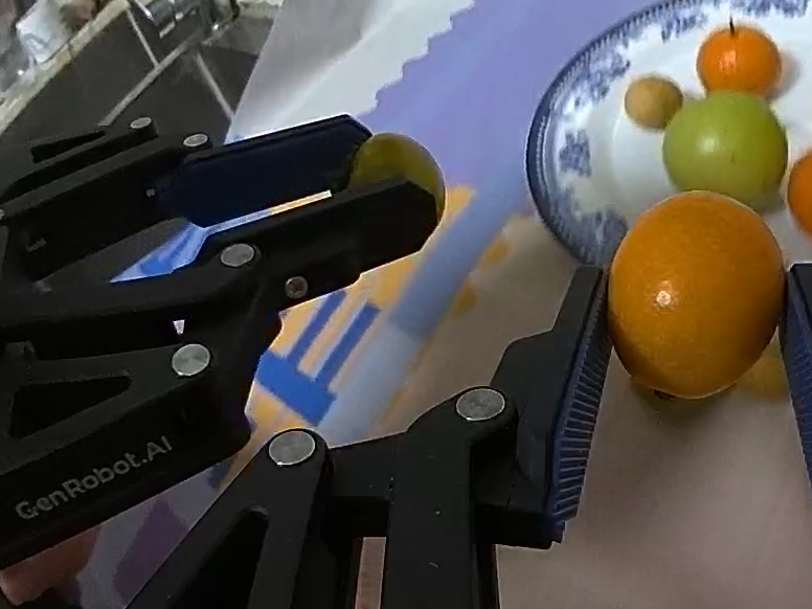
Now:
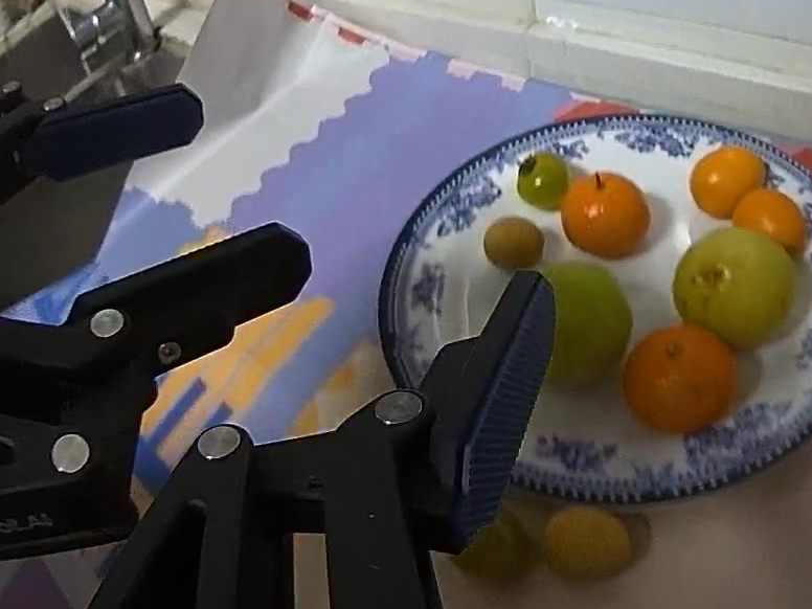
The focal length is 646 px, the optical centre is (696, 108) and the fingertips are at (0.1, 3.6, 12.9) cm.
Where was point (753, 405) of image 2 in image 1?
out of view
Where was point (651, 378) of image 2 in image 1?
out of view
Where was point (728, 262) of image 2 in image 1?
out of view
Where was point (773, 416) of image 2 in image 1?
out of view
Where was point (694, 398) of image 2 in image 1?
out of view
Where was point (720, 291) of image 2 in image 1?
out of view
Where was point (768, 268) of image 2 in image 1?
out of view
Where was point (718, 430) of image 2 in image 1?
out of view
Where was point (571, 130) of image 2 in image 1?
[688, 3]
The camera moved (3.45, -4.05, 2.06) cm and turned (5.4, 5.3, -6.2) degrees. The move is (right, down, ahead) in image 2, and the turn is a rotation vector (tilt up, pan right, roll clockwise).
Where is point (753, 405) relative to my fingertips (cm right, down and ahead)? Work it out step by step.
In image 1: out of view, so can't triangulate
Depth by eye ≈ 22.7 cm
Right of the camera ≈ 2.2 cm
Down from the camera ≈ 11.3 cm
Offset = (right, down, depth) - fingertips = (2.2, 11.3, 22.7) - (0.1, 3.6, 12.9) = (2.1, 7.7, 9.8) cm
Would closing now pinch that exact spot? no
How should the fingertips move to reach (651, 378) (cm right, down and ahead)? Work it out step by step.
In image 1: out of view, so can't triangulate
Depth by eye ≈ 21.4 cm
Right of the camera ≈ -1.6 cm
Down from the camera ≈ 9.5 cm
Offset = (right, down, depth) - fingertips = (-1.6, 9.5, 21.4) - (0.1, 3.6, 12.9) = (-1.7, 5.9, 8.5) cm
Would closing now pinch that exact spot? no
